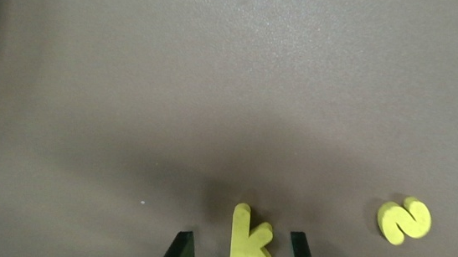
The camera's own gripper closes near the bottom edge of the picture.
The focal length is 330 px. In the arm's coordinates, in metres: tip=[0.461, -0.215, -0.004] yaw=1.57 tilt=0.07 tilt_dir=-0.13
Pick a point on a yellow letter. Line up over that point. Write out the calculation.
Yellow letter: pixel (248, 244)
Where the gripper would land: (240, 249)
Error right in the image ≈ 0.004 m
Error up in the image ≈ 0.004 m
Image right, in the arm's axes = (cos(yaw), sin(yaw)) = (cos(1.57), sin(1.57)) = (0.001, 1.000)
Image up, in the arm's axes = (-sin(yaw), cos(yaw)) = (-1.000, 0.001)
Move = error right · image right + error up · image up = 0.004 · (0.001, 1.000) + 0.004 · (-1.000, 0.001) = (-0.004, 0.004) m
Goal = tip + move = (0.461, -0.215) + (-0.004, 0.004) = (0.457, -0.211) m
Distance to move = √((-0.004)² + 0.004²) = 0.006 m
Lined up already (within 0.02 m)? 0.006 < 0.02, so yes
